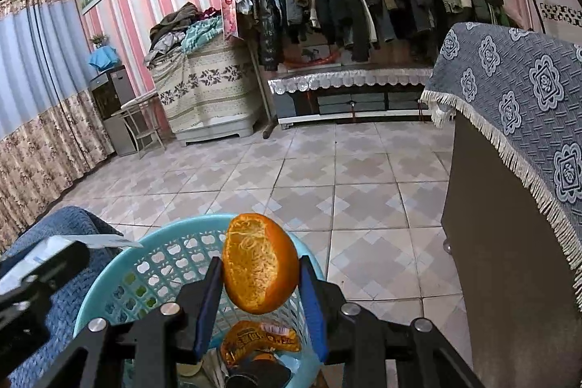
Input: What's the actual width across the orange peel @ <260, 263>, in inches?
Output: ~1.3 in
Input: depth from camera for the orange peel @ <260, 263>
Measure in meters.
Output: ~0.106 m
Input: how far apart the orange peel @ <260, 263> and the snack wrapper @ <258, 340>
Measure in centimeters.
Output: ~29.7 cm
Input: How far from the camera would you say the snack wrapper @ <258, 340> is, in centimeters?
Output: ~33.4 cm
